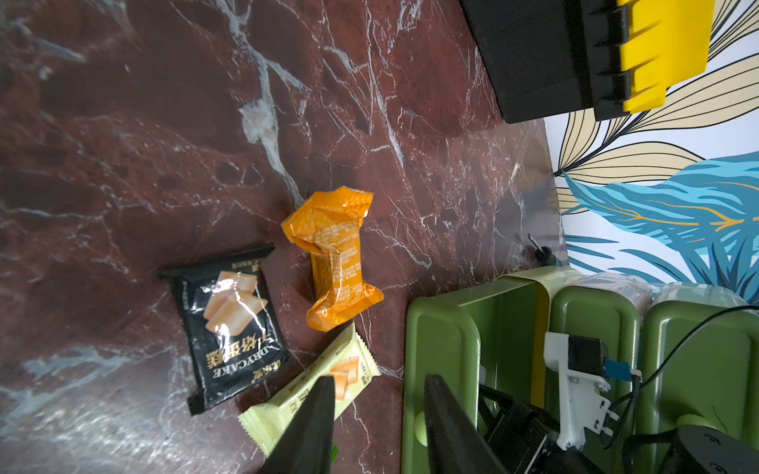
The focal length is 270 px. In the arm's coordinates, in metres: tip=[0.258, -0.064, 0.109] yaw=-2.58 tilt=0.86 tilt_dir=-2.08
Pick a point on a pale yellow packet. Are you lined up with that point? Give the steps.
Pale yellow packet: at (265, 420)
Going straight down, the gripper lands at: (275, 320)
Error right in the picture ≈ -0.007 m
Error up in the picture ≈ -0.057 m
Picture right, in the arm's axes = (cos(yaw), sin(yaw)) = (cos(-2.58), sin(-2.58)) = (-0.846, -0.533)
Picture up, in the arm's axes = (-sin(yaw), cos(yaw)) = (0.533, -0.846)
Move = error right * picture right + error up * picture up = -0.007 * (-0.846, -0.533) + (-0.057) * (0.533, -0.846) = (-0.024, 0.052) m
Target = tip + move = (0.258, -0.064) + (-0.024, 0.052) = (0.234, -0.012) m
Length of the move = sqrt((-0.024)^2 + 0.052^2) = 0.057 m
Lined up (within 0.02 m)? 0.057 >= 0.02, so no
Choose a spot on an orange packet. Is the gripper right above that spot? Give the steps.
Orange packet: at (322, 228)
Going straight down, the gripper lands at: (275, 320)
Error right in the picture ≈ 0.027 m
Error up in the picture ≈ 0.049 m
Picture right, in the arm's axes = (cos(yaw), sin(yaw)) = (cos(-2.58), sin(-2.58)) = (-0.846, -0.533)
Picture up, in the arm's axes = (-sin(yaw), cos(yaw)) = (0.533, -0.846)
Move = error right * picture right + error up * picture up = 0.027 * (-0.846, -0.533) + 0.049 * (0.533, -0.846) = (0.003, -0.056) m
Target = tip + move = (0.258, -0.064) + (0.003, -0.056) = (0.261, -0.120) m
Length of the move = sqrt(0.003^2 + (-0.056)^2) = 0.056 m
Lined up (within 0.02 m)? 0.056 >= 0.02, so no
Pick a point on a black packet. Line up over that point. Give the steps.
Black packet: at (238, 351)
Going straight down, the gripper lands at: (275, 320)
Error right in the picture ≈ -0.020 m
Error up in the picture ≈ -0.011 m
Picture right, in the arm's axes = (cos(yaw), sin(yaw)) = (cos(-2.58), sin(-2.58)) = (-0.846, -0.533)
Picture up, in the arm's axes = (-sin(yaw), cos(yaw)) = (0.533, -0.846)
Move = error right * picture right + error up * picture up = -0.020 * (-0.846, -0.533) + (-0.011) * (0.533, -0.846) = (0.011, 0.020) m
Target = tip + move = (0.258, -0.064) + (0.011, 0.020) = (0.269, -0.044) m
Length of the move = sqrt(0.011^2 + 0.020^2) = 0.023 m
Lined up before the move (within 0.02 m)? 0.023 >= 0.02, so no
